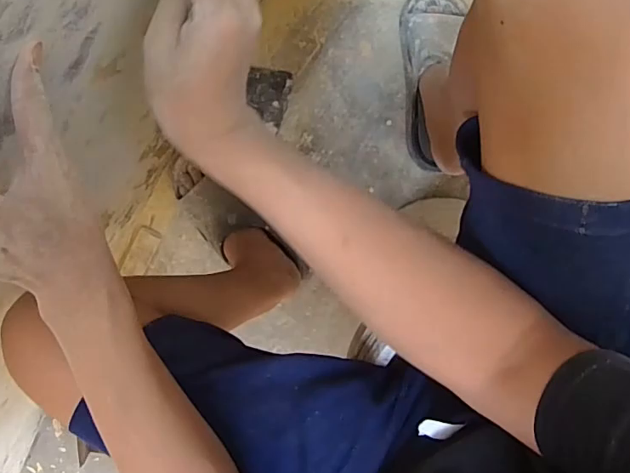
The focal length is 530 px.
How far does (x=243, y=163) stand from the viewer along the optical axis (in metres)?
0.331

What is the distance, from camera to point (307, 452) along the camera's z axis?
1.292 ft

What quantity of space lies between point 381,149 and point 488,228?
489 millimetres

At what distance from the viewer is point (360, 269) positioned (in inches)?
12.80

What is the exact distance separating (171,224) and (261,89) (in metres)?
0.272

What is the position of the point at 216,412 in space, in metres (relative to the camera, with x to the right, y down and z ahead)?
(-0.077, 0.140, 0.392)

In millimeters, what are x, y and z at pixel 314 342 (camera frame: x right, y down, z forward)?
(-2, 188, 921)

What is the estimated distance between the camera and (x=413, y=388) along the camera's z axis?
0.430m

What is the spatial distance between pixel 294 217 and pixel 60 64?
179mm

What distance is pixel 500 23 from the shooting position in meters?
0.227

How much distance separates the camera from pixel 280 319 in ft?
2.913

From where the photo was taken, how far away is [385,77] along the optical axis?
2.509ft

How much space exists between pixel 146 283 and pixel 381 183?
0.429 metres

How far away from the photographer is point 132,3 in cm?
32.4

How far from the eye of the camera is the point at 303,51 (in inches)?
29.48

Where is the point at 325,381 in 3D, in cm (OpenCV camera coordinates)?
(0.9, 12.4, 43.7)
